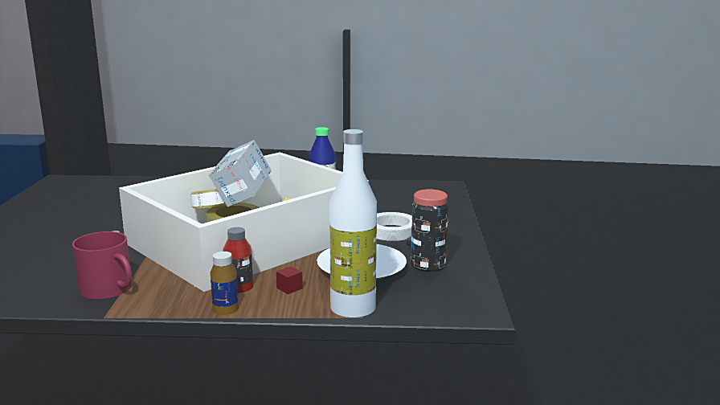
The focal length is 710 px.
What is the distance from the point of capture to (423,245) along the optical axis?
129.9cm

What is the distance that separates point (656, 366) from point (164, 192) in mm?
1641

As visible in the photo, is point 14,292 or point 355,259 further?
point 14,292

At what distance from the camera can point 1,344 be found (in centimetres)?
234.0

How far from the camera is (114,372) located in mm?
2185

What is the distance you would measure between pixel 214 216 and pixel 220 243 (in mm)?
223

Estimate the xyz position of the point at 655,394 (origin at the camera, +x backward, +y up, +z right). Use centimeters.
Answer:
(-208.7, -56.7, 87.4)

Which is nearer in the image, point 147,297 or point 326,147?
point 147,297

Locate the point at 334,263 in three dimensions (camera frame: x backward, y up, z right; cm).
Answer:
(-113.4, -9.8, -4.1)

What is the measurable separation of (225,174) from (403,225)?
40.2cm

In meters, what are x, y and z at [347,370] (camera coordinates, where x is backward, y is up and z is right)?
(-2.198, -0.525, -0.039)

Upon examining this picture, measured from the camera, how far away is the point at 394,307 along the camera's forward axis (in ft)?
3.89

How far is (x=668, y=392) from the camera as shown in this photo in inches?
82.49

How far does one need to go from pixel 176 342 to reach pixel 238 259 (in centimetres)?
126.7

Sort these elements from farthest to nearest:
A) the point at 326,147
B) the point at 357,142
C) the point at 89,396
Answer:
the point at 89,396, the point at 326,147, the point at 357,142

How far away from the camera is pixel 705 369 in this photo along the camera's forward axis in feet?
7.27

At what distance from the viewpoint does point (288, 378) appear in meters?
2.15

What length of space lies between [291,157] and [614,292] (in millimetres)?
1649

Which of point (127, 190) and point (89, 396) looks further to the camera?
point (89, 396)

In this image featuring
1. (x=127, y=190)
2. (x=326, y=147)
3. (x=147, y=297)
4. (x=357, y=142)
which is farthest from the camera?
(x=326, y=147)

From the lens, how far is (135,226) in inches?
54.57

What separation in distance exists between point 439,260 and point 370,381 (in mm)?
947

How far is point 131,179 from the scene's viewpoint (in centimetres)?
185.8
